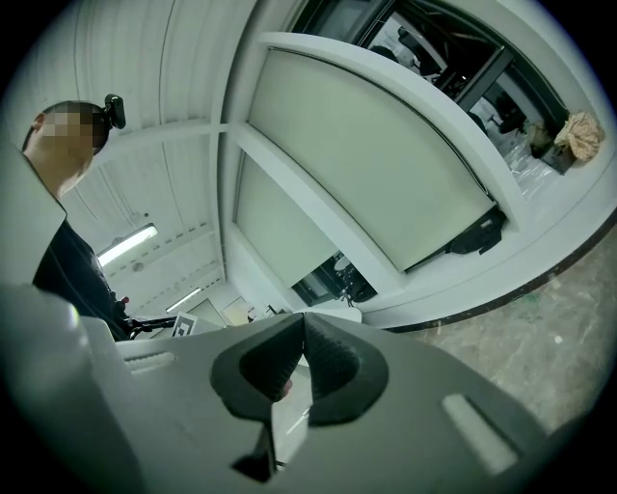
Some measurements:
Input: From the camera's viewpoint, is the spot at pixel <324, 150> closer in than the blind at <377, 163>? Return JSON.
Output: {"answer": false}
